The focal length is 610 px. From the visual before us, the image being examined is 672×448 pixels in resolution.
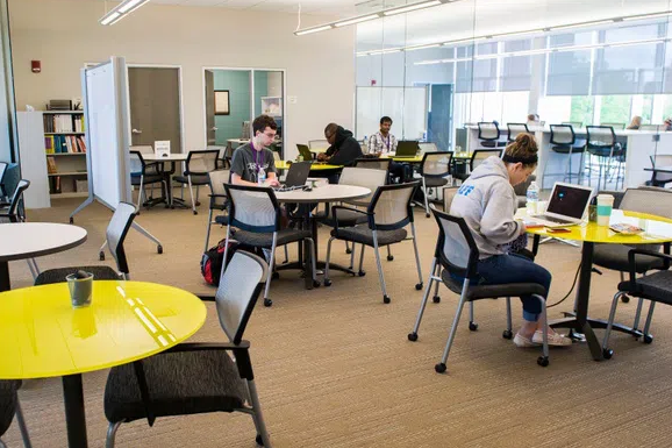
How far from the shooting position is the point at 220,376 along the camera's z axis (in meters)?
2.16

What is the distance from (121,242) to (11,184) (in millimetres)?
4344

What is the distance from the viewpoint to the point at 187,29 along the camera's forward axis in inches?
424

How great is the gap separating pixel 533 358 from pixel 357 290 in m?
1.61

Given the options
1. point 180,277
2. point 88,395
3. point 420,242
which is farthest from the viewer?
point 420,242

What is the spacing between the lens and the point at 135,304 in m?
2.10

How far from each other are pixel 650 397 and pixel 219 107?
9.72 metres

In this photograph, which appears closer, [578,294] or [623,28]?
[578,294]

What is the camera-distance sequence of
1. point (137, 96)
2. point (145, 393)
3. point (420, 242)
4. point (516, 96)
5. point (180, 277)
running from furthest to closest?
point (516, 96) → point (137, 96) → point (420, 242) → point (180, 277) → point (145, 393)

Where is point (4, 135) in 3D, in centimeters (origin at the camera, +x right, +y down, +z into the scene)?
(-486, -130, 864)

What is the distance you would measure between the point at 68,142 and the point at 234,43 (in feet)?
11.8

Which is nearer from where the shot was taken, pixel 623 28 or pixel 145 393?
pixel 145 393

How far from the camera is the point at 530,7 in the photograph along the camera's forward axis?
11.5 meters

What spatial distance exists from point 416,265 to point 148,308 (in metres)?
3.74

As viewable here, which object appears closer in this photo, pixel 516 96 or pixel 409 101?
pixel 409 101

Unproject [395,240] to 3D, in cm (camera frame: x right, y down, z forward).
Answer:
(45, 12, 470)

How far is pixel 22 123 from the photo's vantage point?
28.3 feet

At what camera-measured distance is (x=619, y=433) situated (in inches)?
111

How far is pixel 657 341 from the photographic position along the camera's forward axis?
155 inches

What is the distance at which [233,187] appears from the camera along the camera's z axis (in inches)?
174

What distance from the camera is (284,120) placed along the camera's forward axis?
11.8 m

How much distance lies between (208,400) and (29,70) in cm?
920

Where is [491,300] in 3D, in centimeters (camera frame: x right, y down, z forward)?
(116, 58, 467)
